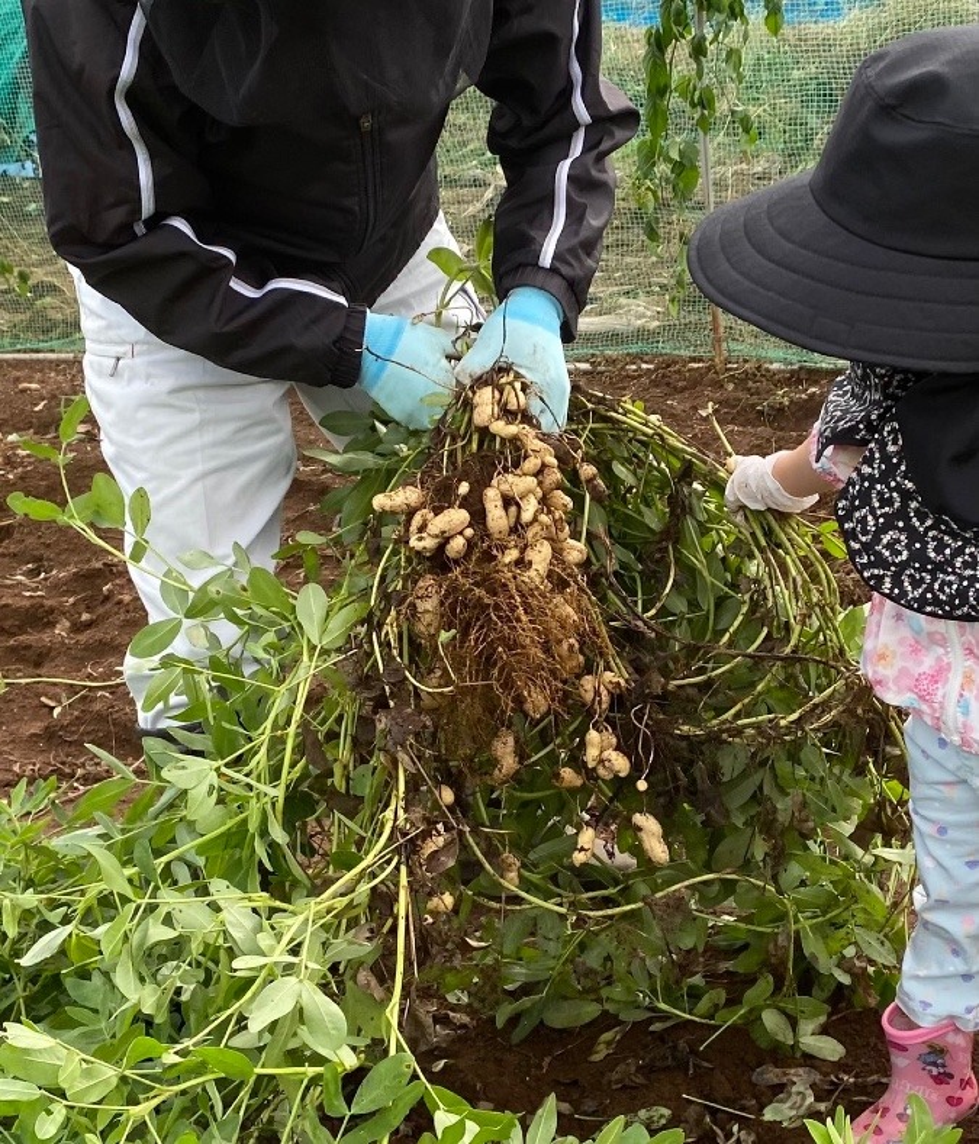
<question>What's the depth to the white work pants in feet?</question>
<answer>7</answer>
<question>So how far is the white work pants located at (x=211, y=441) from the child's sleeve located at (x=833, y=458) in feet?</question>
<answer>2</answer>
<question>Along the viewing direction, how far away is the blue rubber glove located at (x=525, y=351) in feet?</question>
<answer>6</answer>
